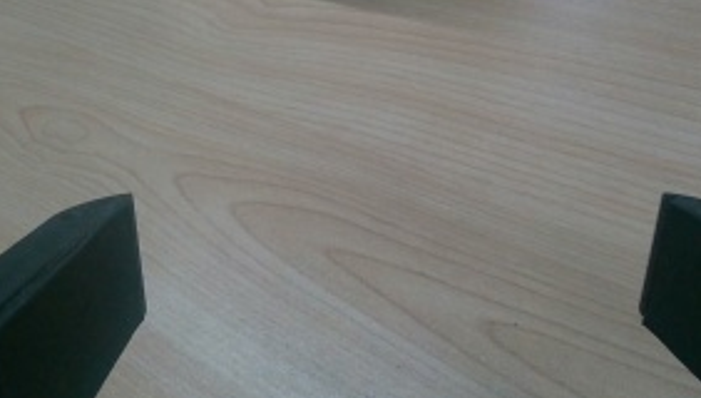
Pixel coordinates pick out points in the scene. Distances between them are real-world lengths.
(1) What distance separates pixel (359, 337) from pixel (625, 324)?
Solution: Approx. 6.7 cm
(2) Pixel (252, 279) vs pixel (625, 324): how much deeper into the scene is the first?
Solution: Approx. 2.2 cm
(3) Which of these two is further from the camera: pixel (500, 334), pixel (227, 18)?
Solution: Pixel (227, 18)
